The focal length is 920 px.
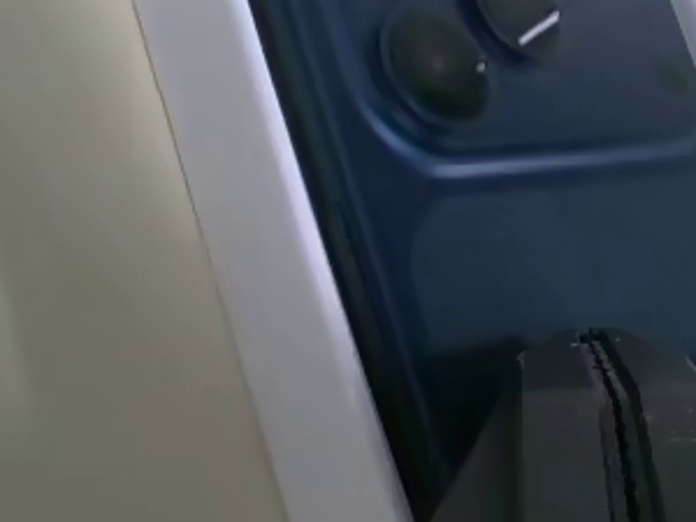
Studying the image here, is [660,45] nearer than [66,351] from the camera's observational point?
No

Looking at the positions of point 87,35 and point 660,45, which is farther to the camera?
point 660,45

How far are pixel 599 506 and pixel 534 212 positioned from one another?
5.6 centimetres

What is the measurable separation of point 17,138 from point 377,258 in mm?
39

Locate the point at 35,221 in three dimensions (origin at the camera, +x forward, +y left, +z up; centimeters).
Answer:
(9.8, 3.1, 0.4)

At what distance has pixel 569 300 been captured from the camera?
0.367ft

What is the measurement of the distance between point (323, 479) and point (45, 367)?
0.029 metres

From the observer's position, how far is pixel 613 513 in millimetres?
64

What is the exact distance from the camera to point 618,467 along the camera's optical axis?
0.220 feet

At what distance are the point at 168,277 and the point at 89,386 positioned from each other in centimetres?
1.5

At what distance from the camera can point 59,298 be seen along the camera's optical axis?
0.096 meters

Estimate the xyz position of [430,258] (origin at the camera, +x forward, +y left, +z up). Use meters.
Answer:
(0.102, -0.009, 0.000)

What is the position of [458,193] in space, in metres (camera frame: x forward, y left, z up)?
(0.108, -0.013, 0.008)

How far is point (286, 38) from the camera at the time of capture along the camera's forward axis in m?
0.108

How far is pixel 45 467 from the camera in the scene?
90 mm

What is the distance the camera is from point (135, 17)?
11.3 cm

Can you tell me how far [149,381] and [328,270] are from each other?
0.021 m

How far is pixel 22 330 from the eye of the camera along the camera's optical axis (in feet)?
0.307

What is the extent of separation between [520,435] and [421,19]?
60 millimetres

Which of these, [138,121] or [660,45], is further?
[660,45]

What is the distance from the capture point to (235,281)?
0.105 m
